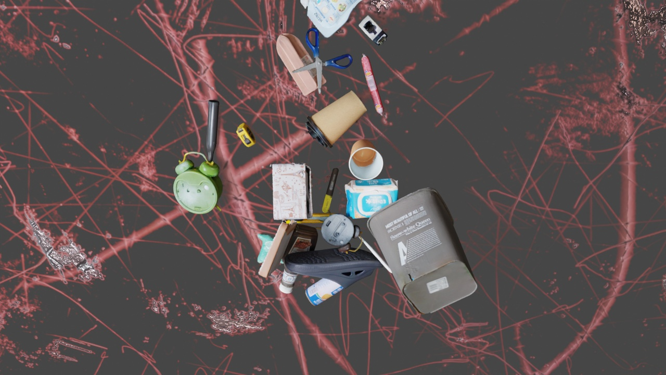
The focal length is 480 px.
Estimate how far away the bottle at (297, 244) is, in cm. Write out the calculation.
Edges: (309, 225), (282, 292)
True size parallel to the image plane ≈ 19.2 cm
Size in pixels = √((309 - 282)² + (292 - 225)²) = 72 px
Distance = focal length × true size / size in pixels = 480 × 19.2 / 72 = 128.0 cm
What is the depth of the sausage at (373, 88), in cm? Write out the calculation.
Edges: (362, 53), (380, 115)
True size parallel to the image plane ≈ 15.3 cm
Size in pixels = √((380 - 362)² + (115 - 53)²) = 65 px
Distance = focal length × true size / size in pixels = 480 × 15.3 / 65 = 113.0 cm
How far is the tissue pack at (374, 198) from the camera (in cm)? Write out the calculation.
Edges: (346, 196), (398, 196)
True size parallel to the image plane ≈ 13.3 cm
Size in pixels = 398 - 346 = 52 px
Distance = focal length × true size / size in pixels = 480 × 13.3 / 52 = 122.8 cm
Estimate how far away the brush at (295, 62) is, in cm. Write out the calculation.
Edges: (281, 34), (317, 90)
True size parallel to the image plane ≈ 15.3 cm
Size in pixels = √((317 - 281)² + (90 - 34)²) = 67 px
Distance = focal length × true size / size in pixels = 480 × 15.3 / 67 = 109.6 cm
